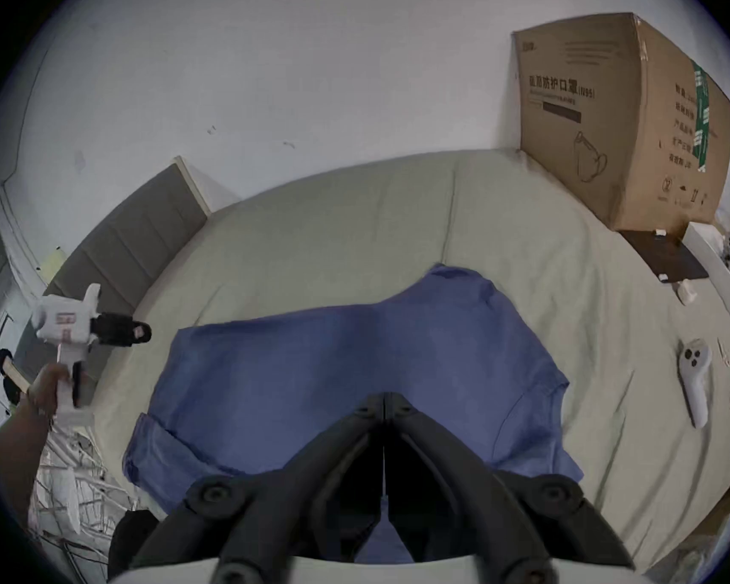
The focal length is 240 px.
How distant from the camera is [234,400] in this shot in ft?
0.92

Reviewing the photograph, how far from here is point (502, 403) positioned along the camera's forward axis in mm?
205

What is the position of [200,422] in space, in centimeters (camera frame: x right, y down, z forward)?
(-24.1, 18.5, 26.6)

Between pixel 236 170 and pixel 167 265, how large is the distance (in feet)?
1.72

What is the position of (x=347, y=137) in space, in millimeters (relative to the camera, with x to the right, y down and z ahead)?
(-77, -599, 819)

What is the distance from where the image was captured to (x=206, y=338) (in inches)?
15.40

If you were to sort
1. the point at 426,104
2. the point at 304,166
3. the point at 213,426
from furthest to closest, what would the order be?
the point at 304,166 > the point at 426,104 > the point at 213,426

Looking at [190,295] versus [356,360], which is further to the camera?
[190,295]

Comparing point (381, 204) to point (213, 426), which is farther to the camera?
point (381, 204)

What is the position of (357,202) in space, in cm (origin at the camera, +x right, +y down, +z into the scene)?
(-2.0, -23.6, 61.2)

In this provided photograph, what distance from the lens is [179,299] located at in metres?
0.56

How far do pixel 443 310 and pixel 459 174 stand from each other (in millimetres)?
501

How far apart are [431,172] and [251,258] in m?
0.56

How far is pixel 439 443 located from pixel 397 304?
26.9cm

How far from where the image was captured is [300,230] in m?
0.58

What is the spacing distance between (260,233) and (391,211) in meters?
0.38

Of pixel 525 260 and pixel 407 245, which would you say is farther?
pixel 407 245

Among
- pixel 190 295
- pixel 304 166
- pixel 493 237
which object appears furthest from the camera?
pixel 304 166

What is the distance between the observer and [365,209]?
566 mm

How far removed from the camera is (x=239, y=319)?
1.352 ft

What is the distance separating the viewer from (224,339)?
0.37m

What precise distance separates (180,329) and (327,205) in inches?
19.58

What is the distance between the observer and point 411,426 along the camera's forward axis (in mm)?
74
